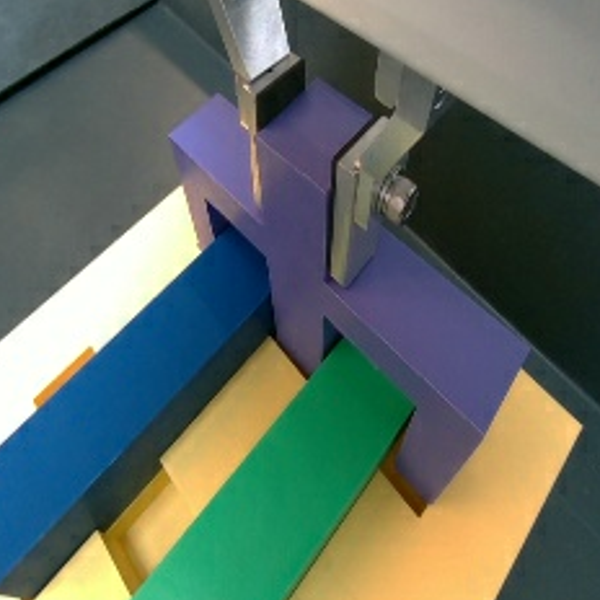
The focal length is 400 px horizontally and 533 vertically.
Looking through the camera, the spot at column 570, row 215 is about 9 inches away.
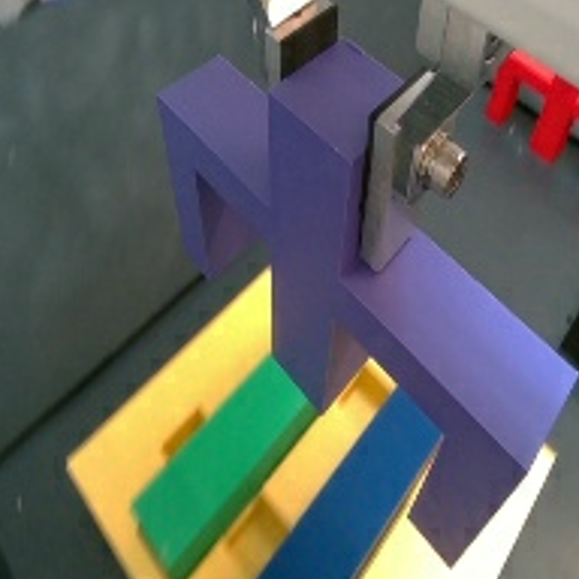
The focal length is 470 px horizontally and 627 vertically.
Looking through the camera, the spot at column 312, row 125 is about 5 inches away.
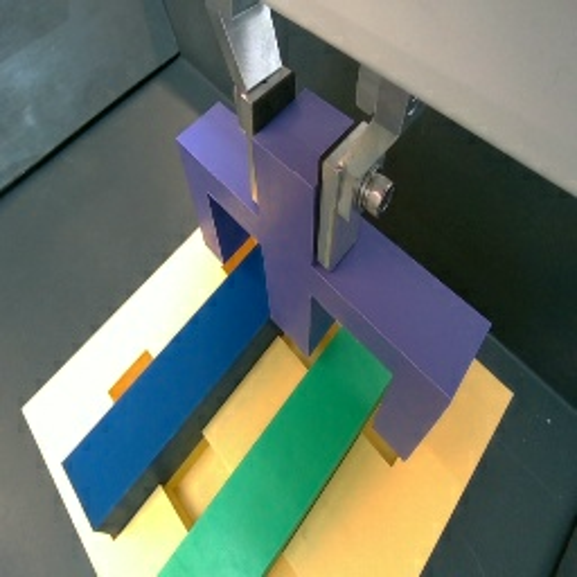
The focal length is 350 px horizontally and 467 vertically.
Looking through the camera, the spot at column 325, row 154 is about 5 inches away.
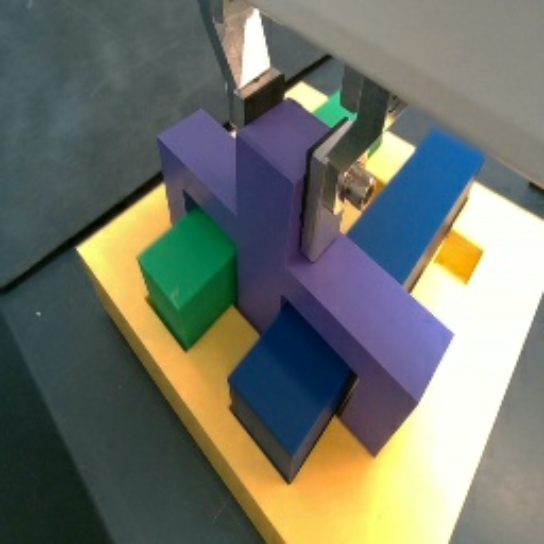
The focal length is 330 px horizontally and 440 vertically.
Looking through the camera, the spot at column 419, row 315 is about 5 inches away.
